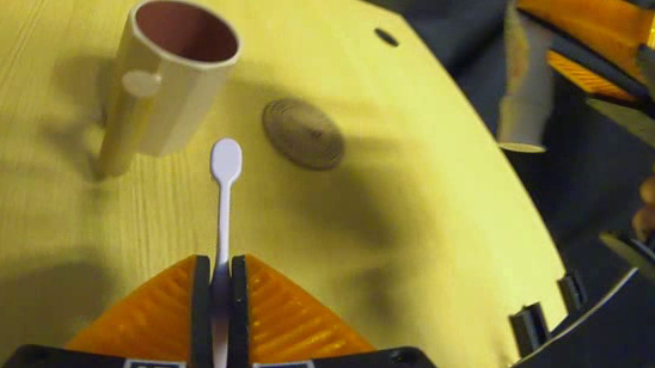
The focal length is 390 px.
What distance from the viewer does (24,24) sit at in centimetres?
23.3

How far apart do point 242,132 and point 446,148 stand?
29.5 cm

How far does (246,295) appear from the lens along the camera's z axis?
0.111 m

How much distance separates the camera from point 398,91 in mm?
528

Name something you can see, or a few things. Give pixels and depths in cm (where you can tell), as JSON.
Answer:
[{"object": "cup", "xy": [167, 86]}, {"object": "toothpaste", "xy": [525, 73]}, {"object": "toothbrush", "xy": [224, 192]}, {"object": "coaster", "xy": [304, 133], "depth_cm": 36.5}]

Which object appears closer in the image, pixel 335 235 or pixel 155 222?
pixel 155 222

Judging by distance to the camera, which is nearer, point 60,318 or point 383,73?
point 60,318

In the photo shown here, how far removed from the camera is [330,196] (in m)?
0.339

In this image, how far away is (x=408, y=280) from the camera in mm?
335

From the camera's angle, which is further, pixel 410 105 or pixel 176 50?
pixel 410 105

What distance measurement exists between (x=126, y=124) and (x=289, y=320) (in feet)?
0.474

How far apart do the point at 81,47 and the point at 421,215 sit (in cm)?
37.7

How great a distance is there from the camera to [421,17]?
30.75 inches

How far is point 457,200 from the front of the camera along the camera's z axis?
17.44 inches

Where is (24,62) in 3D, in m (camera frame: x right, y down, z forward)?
(-0.239, -0.099, 0.219)

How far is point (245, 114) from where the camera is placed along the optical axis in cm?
33.7

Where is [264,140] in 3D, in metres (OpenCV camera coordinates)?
(-0.055, -0.043, 0.332)

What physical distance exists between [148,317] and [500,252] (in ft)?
1.426
